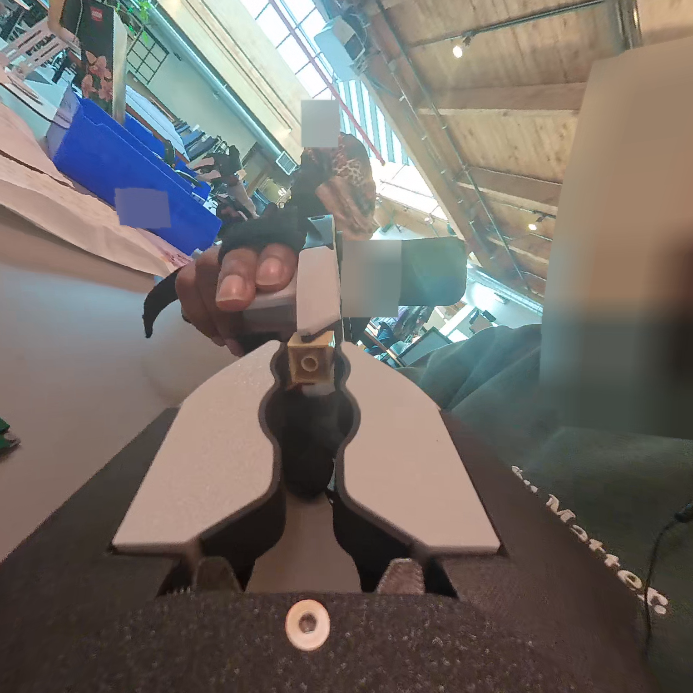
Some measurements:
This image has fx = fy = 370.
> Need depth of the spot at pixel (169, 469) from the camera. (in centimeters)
The camera is 7.1 centimeters from the spot at pixel (169, 469).
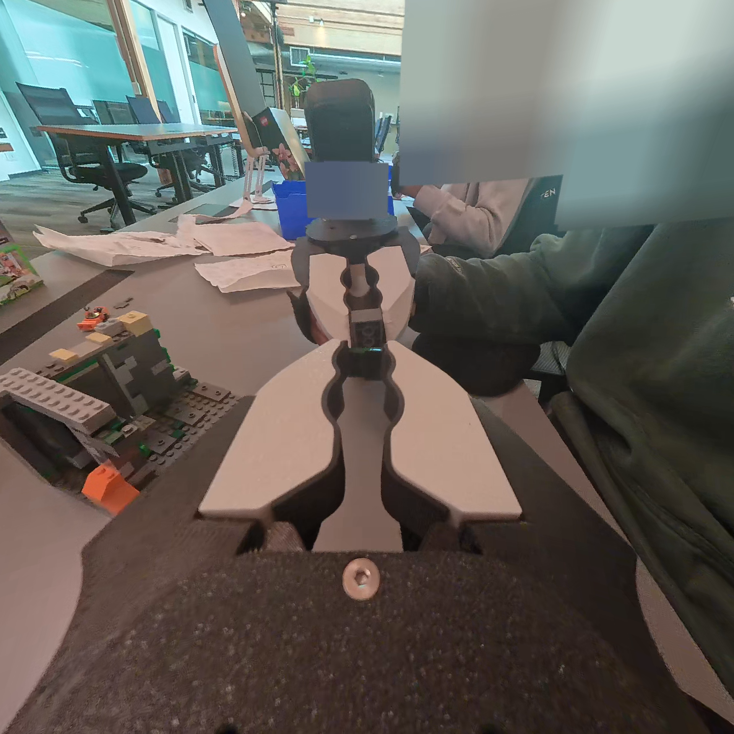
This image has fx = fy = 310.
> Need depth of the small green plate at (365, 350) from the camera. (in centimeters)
The camera is 13.6 centimeters from the small green plate at (365, 350).
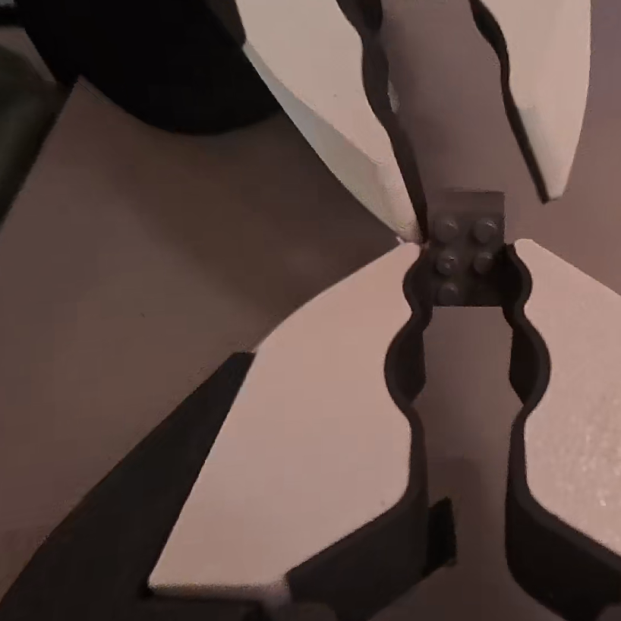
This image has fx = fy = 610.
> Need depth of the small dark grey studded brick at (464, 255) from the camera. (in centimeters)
The camera is 12.6 centimeters from the small dark grey studded brick at (464, 255).
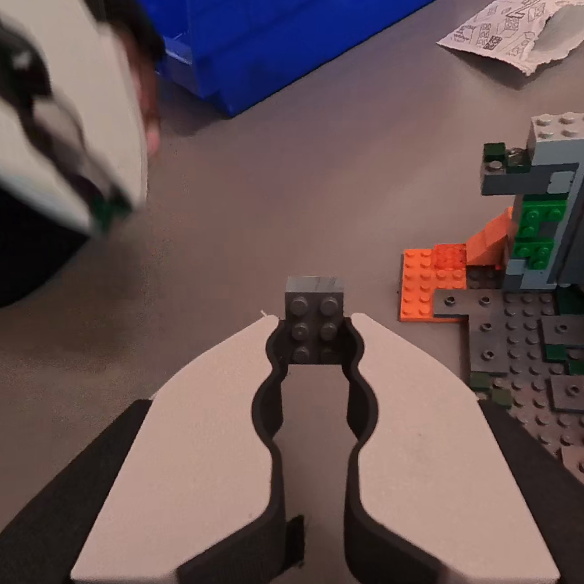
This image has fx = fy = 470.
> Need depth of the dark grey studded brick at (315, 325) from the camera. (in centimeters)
The camera is 13.2 centimeters from the dark grey studded brick at (315, 325).
